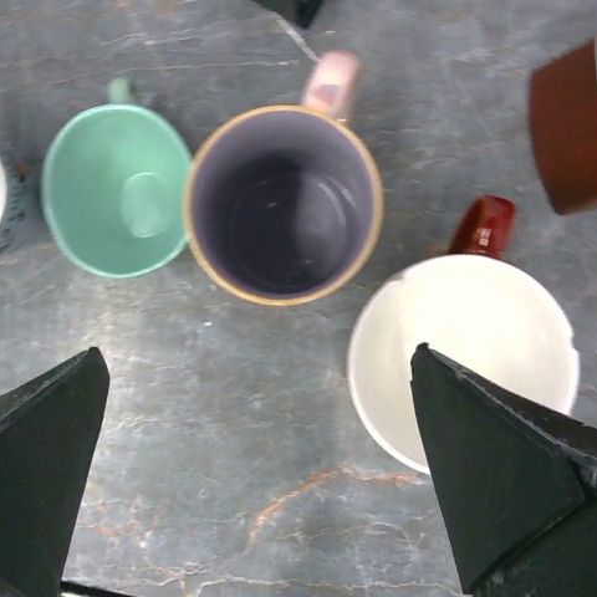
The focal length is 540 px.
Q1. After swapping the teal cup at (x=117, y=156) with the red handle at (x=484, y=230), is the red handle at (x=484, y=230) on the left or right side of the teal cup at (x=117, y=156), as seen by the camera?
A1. left

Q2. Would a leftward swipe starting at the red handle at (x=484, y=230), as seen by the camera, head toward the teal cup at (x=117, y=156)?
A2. yes

